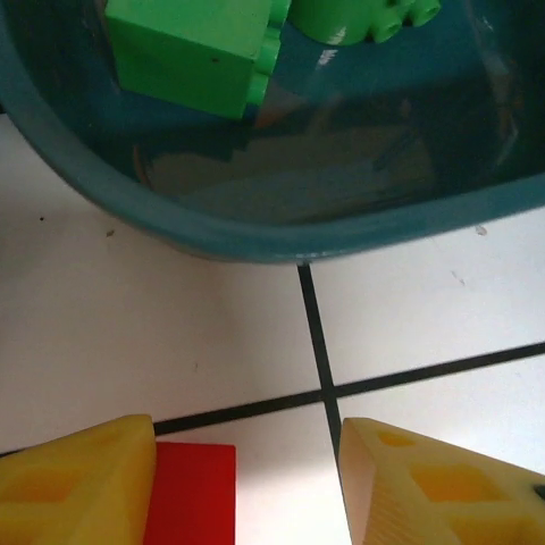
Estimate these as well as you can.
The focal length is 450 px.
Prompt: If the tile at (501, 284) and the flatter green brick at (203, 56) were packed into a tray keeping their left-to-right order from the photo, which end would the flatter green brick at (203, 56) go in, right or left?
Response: Left

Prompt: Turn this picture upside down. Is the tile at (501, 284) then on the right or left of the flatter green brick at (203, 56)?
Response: Left

